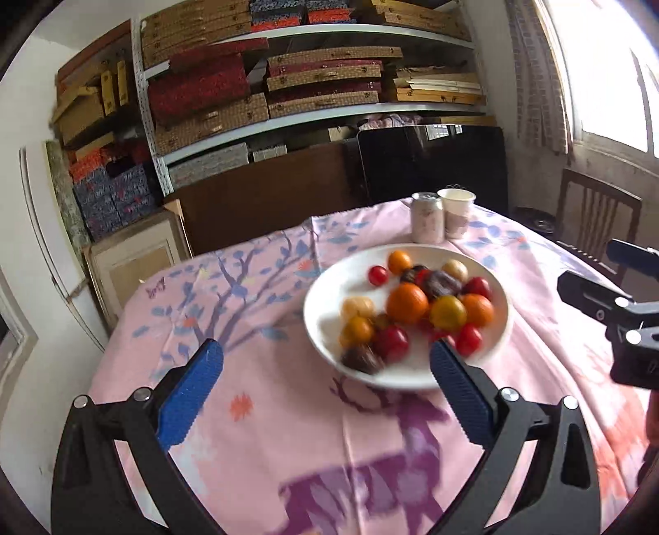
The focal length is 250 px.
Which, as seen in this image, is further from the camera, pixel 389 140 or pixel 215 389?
pixel 389 140

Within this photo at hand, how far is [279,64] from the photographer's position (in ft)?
2.932

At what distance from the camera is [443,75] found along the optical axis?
100.9cm

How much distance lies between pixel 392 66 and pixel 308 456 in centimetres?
175.6

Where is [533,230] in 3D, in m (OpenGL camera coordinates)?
(1.061, 0.209, -0.959)

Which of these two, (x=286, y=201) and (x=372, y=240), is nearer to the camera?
(x=372, y=240)

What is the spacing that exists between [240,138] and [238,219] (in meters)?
0.403

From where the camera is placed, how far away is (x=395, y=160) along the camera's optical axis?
3.509ft

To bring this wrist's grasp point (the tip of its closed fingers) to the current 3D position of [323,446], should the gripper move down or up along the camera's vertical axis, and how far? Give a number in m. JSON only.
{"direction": "down", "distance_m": 0.123}

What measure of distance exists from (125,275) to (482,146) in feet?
6.646

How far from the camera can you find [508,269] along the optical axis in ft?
1.092

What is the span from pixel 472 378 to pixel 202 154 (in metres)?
1.276

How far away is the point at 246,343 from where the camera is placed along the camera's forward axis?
314mm

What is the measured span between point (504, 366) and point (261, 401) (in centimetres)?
26.7

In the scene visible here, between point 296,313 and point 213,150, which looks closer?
point 296,313

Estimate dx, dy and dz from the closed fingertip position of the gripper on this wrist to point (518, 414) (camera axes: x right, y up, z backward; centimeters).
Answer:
(5.8, -0.8, 8.0)

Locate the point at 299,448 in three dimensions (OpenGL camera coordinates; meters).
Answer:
(-0.024, -0.162, -0.189)

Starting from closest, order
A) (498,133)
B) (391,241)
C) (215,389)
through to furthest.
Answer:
1. (215,389)
2. (391,241)
3. (498,133)

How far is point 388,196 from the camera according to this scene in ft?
3.738

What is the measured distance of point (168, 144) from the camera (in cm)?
87.8

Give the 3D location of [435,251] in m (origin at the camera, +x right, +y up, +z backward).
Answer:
(0.173, 0.031, -0.371)

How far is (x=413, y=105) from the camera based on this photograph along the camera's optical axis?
1.065m

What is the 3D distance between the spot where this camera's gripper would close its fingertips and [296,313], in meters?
0.229

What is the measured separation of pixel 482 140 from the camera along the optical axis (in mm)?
1090

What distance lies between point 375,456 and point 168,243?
45.94 inches

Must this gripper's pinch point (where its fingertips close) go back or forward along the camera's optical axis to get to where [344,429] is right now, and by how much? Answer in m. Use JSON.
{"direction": "forward", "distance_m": 0.070}

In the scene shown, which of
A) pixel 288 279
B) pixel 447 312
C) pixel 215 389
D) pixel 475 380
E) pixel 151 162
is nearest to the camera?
pixel 475 380
